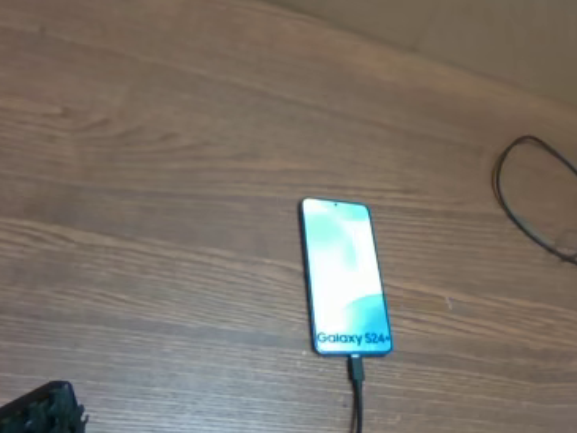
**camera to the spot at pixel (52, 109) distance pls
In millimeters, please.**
Roughly 481 mm.

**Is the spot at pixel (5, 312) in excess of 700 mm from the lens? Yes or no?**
No.

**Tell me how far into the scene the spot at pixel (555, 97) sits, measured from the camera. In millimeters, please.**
Roughly 788 mm.

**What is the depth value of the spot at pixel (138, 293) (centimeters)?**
Roughly 41.6 cm.

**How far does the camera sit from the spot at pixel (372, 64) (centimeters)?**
Roughly 67.8 cm.

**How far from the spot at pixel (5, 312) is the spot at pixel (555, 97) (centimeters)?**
Roughly 79.2 cm.

